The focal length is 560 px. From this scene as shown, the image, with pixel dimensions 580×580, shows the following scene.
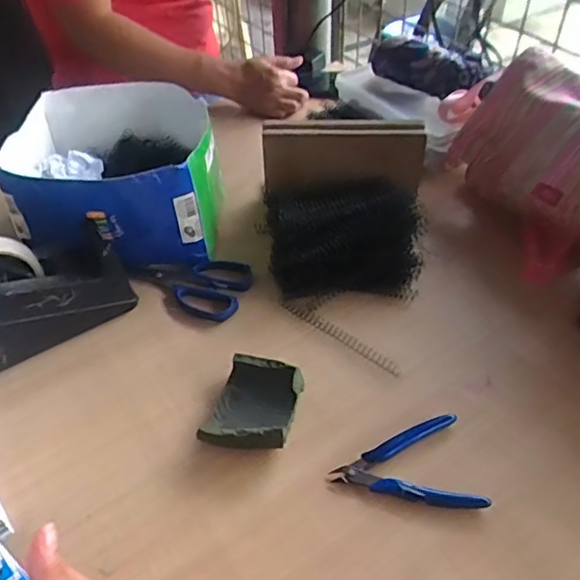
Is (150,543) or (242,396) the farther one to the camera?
(242,396)

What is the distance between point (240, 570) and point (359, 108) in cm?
70.1

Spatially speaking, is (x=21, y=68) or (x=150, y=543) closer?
(x=150, y=543)

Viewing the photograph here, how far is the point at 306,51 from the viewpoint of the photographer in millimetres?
1034

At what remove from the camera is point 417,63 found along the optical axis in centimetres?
82.0

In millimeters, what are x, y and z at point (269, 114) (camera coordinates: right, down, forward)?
(-34, -292, 933)

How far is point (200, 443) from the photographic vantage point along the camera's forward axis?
0.501m

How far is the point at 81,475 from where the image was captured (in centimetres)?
49.6

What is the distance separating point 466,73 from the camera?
76.9 centimetres

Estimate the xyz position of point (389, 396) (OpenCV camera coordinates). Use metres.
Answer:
(0.097, 0.105, 0.553)

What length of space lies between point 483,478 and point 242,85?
69.6 cm

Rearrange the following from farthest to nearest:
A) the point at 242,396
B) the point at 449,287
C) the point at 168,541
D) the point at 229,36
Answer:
the point at 229,36 → the point at 449,287 → the point at 242,396 → the point at 168,541

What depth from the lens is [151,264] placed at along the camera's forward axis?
0.673m

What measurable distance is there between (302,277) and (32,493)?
34.2 cm

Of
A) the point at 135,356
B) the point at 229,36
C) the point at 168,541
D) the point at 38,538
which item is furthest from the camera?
the point at 229,36

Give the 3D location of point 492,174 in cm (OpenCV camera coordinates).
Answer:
(25.8, -14.7, 71.6)

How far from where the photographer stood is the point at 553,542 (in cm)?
45.8

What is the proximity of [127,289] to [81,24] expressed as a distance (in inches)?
21.00

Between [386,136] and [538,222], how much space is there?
23.0 cm

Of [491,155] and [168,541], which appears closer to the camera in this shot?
[168,541]

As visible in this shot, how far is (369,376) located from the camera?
0.564 meters

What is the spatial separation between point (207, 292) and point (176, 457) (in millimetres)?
203

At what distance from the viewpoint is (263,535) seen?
1.470ft
